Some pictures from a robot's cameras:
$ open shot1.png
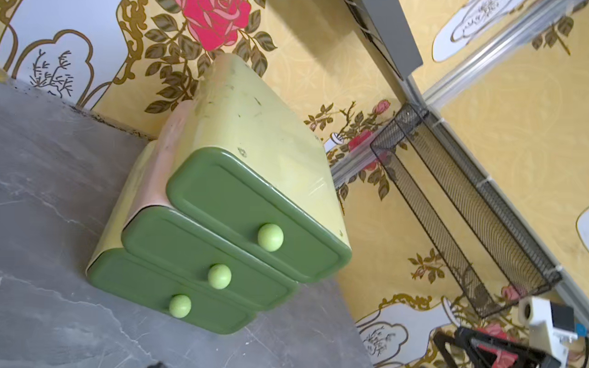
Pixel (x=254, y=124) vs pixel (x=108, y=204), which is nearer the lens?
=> pixel (x=254, y=124)
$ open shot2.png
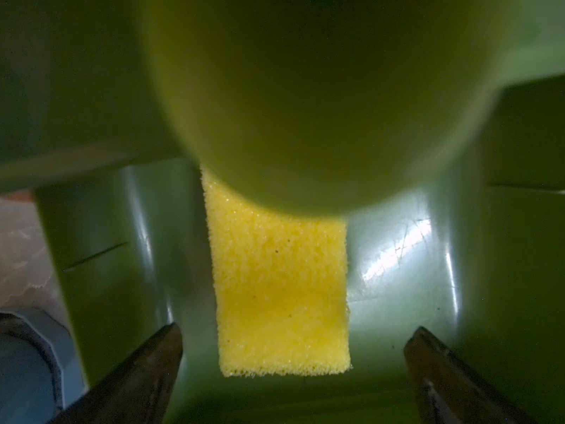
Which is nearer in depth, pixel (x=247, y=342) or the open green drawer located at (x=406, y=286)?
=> pixel (x=247, y=342)
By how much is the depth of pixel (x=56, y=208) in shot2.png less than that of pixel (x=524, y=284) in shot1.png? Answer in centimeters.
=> 50.5 cm
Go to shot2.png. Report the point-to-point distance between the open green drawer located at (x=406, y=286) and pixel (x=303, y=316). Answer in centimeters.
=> 6.9 cm
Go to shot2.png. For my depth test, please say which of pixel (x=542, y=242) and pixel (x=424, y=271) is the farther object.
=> pixel (x=424, y=271)
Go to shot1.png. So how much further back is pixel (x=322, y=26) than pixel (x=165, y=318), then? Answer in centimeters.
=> 20.0 cm
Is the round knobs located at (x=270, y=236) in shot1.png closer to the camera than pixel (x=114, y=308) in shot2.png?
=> no
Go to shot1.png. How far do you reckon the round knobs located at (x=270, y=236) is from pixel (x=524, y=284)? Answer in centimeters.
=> 58.5 cm
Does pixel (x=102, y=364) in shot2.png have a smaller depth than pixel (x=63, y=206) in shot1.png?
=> yes
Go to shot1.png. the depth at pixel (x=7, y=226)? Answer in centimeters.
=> 28.8 cm
